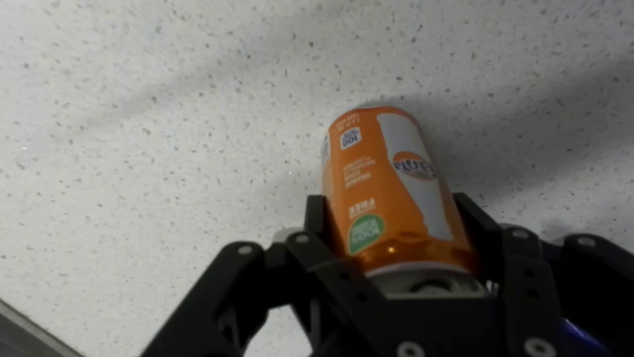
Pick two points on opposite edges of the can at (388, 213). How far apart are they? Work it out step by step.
Real size ≈ 5.1 cm
Opposite edges: (331, 236), (449, 189)
Size in pixels = √((449 − 331)² + (236 − 189)²) = 127 px
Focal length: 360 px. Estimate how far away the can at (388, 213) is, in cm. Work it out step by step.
Depth = focal length × real size ÷ size in pixels = 360 × 5.1 ÷ 127 = 14.5 cm
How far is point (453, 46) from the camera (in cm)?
18.4
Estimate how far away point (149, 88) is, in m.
0.189
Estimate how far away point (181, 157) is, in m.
0.212
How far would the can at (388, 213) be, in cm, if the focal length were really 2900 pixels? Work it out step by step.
Depth = focal length × real size ÷ size in pixels = 2900 × 5.1 ÷ 127 = 116.5 cm
